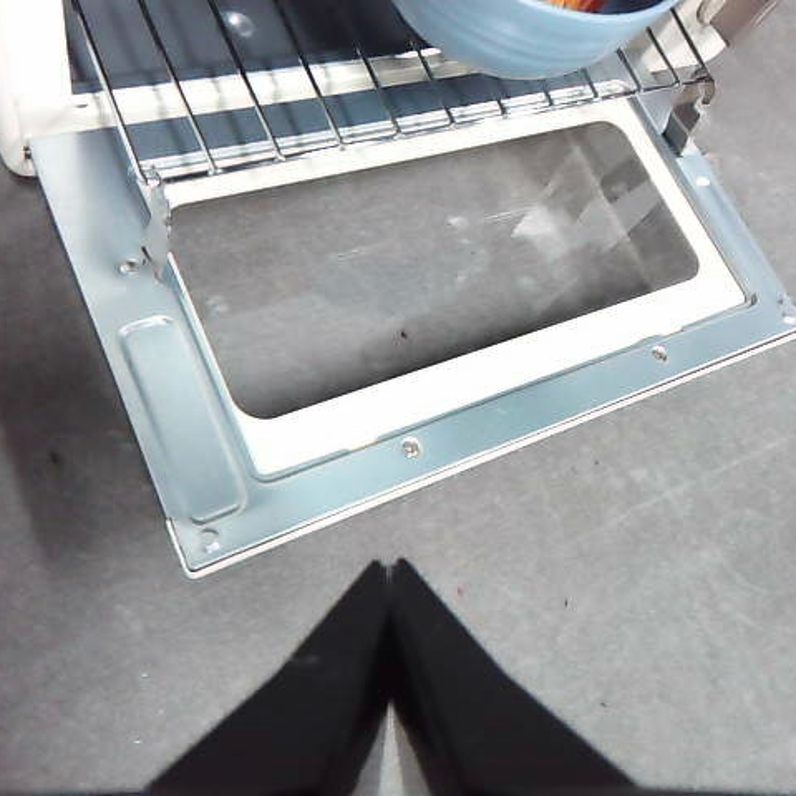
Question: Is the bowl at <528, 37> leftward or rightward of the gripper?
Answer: Right

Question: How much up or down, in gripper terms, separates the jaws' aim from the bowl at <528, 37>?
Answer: 96 millimeters up

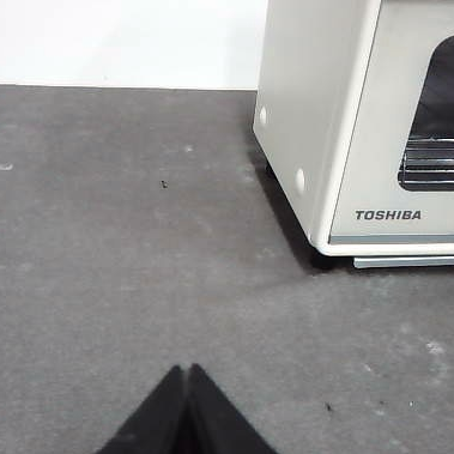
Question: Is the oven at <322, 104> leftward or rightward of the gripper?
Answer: Right

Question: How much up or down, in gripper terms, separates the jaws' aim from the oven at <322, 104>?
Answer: 38 millimeters up

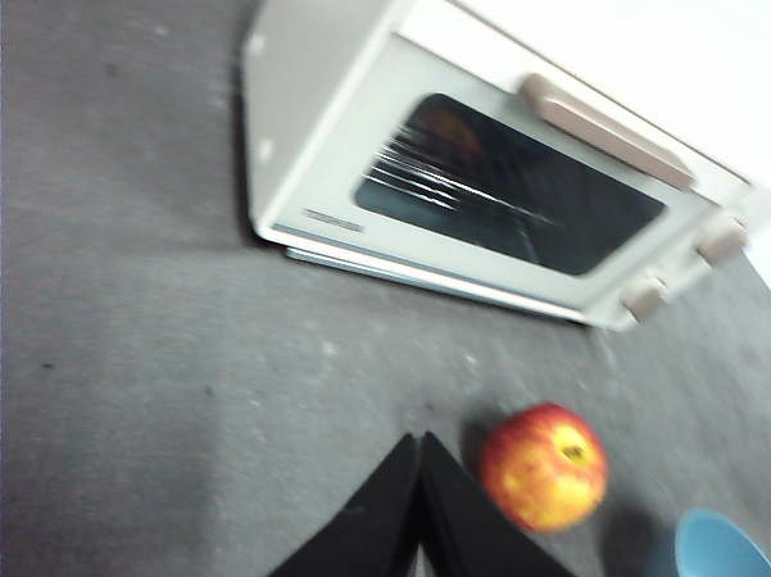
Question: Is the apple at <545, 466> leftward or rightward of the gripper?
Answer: Right

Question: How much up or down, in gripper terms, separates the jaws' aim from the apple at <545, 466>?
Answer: 134 millimeters down

